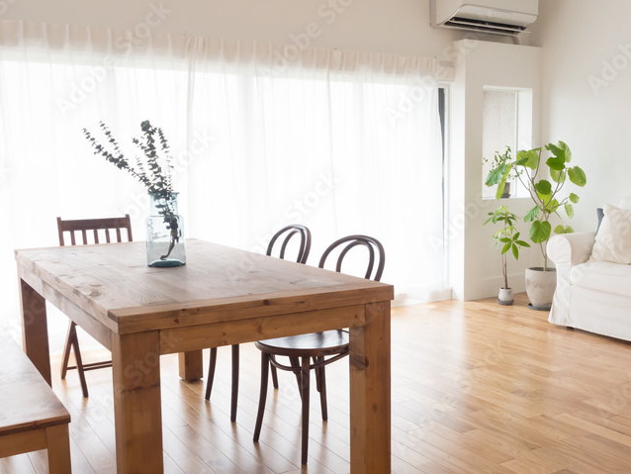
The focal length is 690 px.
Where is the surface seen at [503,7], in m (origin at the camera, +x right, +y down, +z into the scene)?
(1.55, -1.89, 5.63)

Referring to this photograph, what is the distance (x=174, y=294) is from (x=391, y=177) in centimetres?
366

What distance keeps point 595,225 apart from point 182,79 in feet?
11.8

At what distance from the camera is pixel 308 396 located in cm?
272

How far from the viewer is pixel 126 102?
14.7 feet

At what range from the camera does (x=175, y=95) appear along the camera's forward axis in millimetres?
4628

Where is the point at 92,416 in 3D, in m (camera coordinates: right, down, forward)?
(-1.05, 0.85, 3.33)

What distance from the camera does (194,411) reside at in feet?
11.0

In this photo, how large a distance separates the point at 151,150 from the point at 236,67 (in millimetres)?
2425

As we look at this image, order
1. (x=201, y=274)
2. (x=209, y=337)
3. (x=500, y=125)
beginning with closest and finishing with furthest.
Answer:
(x=209, y=337) → (x=201, y=274) → (x=500, y=125)

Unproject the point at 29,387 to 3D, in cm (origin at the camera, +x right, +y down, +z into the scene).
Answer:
(-92, 49, 229)

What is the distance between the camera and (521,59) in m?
5.96

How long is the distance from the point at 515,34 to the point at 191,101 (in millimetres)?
3050

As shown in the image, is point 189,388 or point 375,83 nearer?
point 189,388

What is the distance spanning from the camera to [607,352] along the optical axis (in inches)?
162

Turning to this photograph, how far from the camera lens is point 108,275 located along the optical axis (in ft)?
8.45

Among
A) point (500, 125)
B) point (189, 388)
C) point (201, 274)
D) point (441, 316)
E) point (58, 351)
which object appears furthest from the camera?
point (500, 125)

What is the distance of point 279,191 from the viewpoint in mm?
5060

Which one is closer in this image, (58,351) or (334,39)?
(58,351)

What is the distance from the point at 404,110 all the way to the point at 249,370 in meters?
2.66

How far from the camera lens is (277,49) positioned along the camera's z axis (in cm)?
497

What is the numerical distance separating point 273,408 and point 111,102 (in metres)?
2.23

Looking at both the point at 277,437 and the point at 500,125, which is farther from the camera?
the point at 500,125
